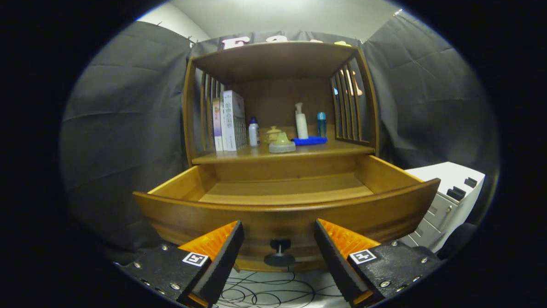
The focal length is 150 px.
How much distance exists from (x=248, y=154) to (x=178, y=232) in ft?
0.98

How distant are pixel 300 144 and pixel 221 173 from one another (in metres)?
0.31

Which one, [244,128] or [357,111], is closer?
[357,111]

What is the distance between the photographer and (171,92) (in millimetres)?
860

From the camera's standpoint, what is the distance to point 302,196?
0.37 meters

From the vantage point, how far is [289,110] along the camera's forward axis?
0.68 m

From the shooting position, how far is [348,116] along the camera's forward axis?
0.52 m

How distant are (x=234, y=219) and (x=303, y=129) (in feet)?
1.76

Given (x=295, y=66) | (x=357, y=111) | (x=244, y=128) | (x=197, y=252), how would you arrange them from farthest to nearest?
(x=244, y=128) > (x=295, y=66) > (x=357, y=111) > (x=197, y=252)

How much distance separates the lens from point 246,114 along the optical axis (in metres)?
0.70

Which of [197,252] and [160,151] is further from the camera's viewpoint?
[160,151]

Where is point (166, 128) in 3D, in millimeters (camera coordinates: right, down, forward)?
(-731, -210, 827)

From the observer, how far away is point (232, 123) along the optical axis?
0.50m

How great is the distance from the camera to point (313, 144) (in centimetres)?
53.4

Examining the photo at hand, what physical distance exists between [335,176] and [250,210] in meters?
0.42

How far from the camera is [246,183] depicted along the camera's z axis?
50.3 centimetres

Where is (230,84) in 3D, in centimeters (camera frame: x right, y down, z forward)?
(-22.0, -40.6, 67.2)

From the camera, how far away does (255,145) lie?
59.2 centimetres

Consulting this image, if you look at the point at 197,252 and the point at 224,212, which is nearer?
the point at 197,252

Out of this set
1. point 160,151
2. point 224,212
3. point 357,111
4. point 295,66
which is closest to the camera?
point 224,212

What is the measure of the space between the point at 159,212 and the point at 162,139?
897mm

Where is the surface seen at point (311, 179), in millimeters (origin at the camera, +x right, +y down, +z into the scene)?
(125, 98, 479)

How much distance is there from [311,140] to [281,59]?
0.37 meters
